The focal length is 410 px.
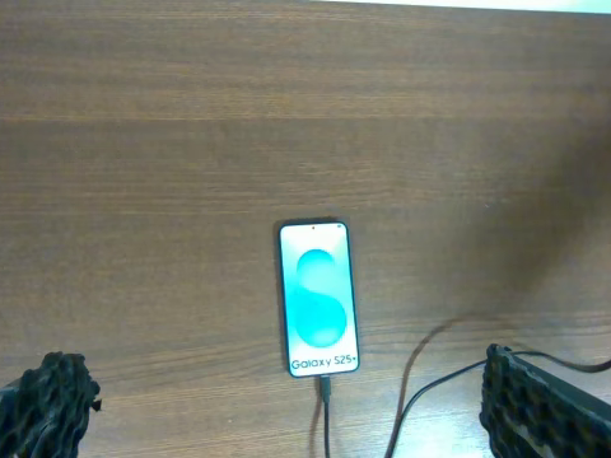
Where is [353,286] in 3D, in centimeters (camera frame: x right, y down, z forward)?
(5.1, 6.2, 44.9)

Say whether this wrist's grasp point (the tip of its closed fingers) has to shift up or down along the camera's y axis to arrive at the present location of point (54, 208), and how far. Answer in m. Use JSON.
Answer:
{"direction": "up", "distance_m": 0.055}

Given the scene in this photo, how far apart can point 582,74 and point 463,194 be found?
0.250 meters

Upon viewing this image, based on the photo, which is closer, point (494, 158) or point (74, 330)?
point (74, 330)

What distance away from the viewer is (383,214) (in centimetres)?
47.4

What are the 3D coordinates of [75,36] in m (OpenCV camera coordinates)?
(-0.248, -0.208, 0.432)

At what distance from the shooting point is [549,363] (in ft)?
1.605

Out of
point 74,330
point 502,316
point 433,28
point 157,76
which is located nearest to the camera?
point 74,330

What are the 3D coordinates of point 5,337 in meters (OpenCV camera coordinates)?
(-0.286, 0.104, 0.380)

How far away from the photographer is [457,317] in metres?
0.474

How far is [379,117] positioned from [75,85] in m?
0.337

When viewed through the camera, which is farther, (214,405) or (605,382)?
(605,382)

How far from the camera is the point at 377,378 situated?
44.6 cm

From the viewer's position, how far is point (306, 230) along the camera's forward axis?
0.444 metres

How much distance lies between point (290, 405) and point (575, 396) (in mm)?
385

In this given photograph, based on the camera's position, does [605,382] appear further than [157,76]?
Yes

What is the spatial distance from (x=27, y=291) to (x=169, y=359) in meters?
0.153

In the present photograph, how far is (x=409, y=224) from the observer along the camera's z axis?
0.478 meters

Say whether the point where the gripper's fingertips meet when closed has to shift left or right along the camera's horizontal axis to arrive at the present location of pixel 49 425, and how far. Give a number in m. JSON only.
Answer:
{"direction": "left", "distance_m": 0.046}

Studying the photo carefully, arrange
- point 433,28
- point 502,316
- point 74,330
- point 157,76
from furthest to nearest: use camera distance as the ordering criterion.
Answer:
point 433,28
point 502,316
point 157,76
point 74,330

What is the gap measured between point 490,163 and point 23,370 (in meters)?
0.554

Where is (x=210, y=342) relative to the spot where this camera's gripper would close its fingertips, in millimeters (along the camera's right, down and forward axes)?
(-92, 82, 322)

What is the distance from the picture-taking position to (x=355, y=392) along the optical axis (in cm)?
44.0

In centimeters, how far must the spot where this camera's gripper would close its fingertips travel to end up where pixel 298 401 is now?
36.2

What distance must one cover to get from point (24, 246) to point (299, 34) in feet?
1.232

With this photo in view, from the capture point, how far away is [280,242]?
1.443ft

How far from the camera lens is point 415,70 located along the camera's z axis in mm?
508
